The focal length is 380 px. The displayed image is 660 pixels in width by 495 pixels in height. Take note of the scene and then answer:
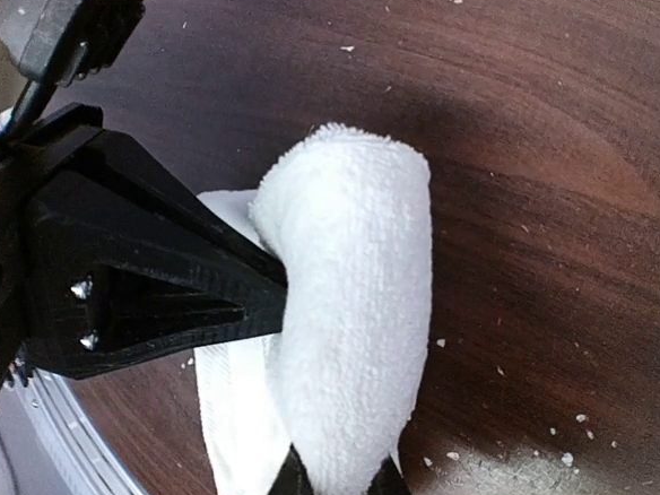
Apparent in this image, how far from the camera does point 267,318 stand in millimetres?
112

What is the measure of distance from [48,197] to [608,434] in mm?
171

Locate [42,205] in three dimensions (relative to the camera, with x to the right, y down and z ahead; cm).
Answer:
(-6.4, -1.0, 6.9)

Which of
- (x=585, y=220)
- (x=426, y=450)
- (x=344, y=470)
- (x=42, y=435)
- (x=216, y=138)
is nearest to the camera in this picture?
(x=344, y=470)

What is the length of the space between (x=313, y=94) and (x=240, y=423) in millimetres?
134

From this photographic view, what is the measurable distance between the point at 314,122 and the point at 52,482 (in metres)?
0.47

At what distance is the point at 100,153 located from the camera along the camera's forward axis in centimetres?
9.5

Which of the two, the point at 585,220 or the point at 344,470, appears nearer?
the point at 344,470

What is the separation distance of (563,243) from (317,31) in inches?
5.05

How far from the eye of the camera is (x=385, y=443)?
77mm

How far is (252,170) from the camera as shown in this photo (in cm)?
16.0

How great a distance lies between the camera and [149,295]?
114 mm

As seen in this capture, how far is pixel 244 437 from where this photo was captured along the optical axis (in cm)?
13.5

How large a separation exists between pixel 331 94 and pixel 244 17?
78 mm

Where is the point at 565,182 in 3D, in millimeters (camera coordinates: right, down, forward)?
(73, -20, 102)

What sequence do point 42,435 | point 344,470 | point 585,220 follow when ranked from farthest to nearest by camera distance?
1. point 42,435
2. point 585,220
3. point 344,470

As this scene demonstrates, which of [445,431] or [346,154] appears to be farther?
[445,431]

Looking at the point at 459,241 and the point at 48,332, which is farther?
the point at 459,241

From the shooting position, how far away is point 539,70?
0.345ft

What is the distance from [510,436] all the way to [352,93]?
136 mm

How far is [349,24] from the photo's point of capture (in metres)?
0.14

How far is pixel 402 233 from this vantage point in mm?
85

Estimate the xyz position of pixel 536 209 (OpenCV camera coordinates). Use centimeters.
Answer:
(6.4, -1.2, 10.7)
